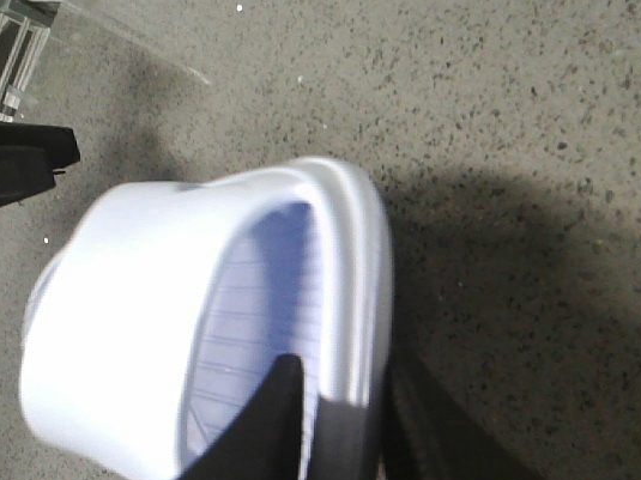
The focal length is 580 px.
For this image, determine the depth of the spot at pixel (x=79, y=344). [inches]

6.2 in or so.

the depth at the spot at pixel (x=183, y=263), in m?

The depth is 0.151 m.

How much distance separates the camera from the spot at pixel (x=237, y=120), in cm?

About 33.6 cm.

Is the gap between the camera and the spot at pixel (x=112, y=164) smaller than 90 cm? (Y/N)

Y.

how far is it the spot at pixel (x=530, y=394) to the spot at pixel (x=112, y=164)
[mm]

That's roughly 363 mm.

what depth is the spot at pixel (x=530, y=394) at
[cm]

17.1 cm or so.

